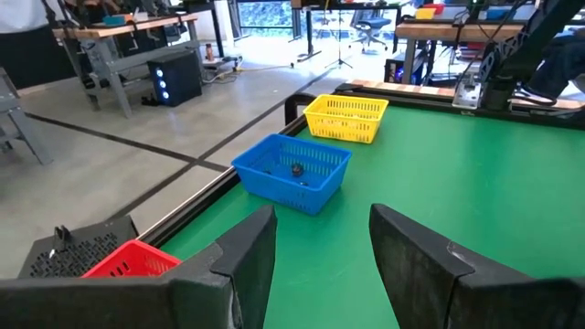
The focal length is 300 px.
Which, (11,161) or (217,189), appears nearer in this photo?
(217,189)

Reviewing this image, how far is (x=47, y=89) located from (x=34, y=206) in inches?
123.32

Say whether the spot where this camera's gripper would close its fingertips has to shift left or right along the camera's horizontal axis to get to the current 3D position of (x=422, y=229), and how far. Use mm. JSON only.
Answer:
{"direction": "right", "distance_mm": 25}

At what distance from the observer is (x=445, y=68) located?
2881 mm

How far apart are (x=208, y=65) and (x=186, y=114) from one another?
133.6 centimetres

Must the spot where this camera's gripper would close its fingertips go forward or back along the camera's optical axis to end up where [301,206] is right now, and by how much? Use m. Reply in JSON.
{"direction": "forward", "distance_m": 0.323}

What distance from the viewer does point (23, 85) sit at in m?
3.507

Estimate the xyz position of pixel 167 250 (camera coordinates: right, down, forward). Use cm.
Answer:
(-17.1, 11.1, 39.3)

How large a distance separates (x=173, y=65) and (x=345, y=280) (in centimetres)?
313.2

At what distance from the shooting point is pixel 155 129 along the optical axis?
260.3cm

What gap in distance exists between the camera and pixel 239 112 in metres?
2.748

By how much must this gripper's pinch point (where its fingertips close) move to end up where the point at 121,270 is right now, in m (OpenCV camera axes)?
(-0.192, 0.088, 0.196)

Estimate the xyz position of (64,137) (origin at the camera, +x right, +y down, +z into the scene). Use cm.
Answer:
(-206.9, -26.8, 261.7)

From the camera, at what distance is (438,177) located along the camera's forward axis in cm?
48.1

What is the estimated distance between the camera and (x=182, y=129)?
2.558 metres

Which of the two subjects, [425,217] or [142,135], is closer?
[425,217]

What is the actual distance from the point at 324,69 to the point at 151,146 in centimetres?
218.4

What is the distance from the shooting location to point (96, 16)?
2800mm

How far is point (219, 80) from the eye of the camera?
3.593 metres

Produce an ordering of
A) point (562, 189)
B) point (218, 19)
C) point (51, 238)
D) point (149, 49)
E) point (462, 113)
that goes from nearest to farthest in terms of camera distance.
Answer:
point (562, 189) → point (462, 113) → point (51, 238) → point (149, 49) → point (218, 19)

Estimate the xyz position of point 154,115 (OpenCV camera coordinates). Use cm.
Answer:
(-138.4, -50.7, 287.6)

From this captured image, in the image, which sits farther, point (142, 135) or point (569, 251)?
point (142, 135)

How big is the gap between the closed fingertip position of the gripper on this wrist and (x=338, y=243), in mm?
292

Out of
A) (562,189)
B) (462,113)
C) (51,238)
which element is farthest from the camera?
(51,238)

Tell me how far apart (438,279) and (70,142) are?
3.170 m

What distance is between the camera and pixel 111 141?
2.460 m

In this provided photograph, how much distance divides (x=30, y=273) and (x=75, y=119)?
9.677 feet
